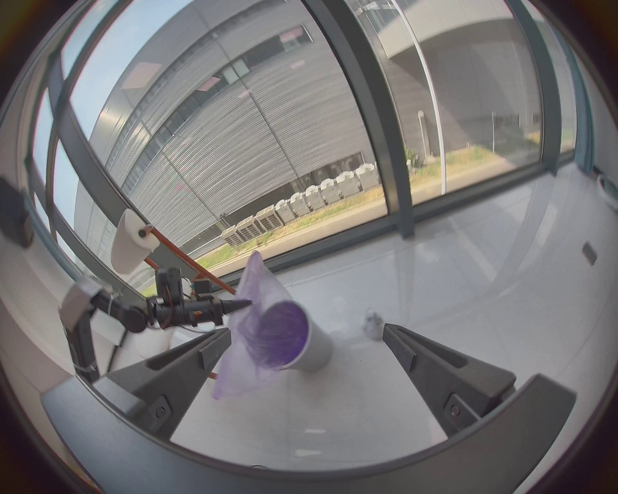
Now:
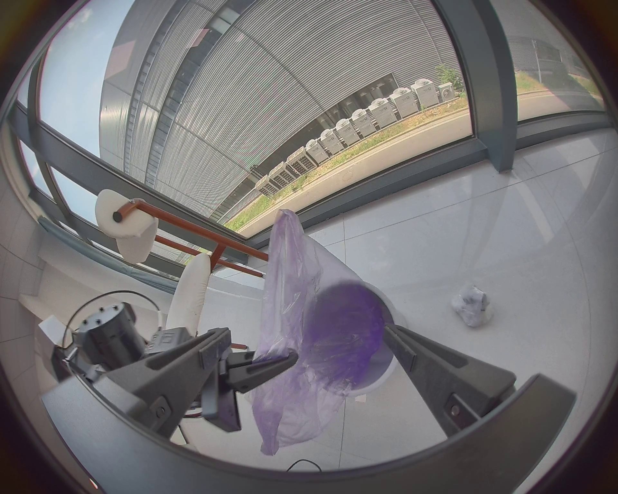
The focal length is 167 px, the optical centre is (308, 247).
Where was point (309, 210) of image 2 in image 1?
[269, 261]
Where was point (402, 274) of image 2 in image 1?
[328, 307]
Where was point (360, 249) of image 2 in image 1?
[301, 290]
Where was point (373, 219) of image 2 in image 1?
[312, 271]
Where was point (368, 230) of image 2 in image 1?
[308, 278]
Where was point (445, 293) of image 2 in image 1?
[356, 318]
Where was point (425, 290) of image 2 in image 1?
[343, 316]
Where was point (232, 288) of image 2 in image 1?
hidden
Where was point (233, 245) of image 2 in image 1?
[210, 275]
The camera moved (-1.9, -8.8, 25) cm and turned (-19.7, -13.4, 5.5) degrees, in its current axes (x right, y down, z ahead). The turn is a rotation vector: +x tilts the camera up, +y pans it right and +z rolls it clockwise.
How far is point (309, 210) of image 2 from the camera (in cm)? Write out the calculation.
In image 1: (269, 261)
Lens distortion: small
With the camera's turn undone = (269, 261) rotated by (19.7, 13.4, -5.5) degrees = (307, 205)
Parallax in y = 205 - 210 = -5 px, too small to triangulate
Depth by eye ≈ 82.9 cm
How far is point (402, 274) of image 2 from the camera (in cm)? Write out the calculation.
In image 1: (328, 307)
Lens distortion: too large to triangulate
Depth by eye ≈ 47.5 cm
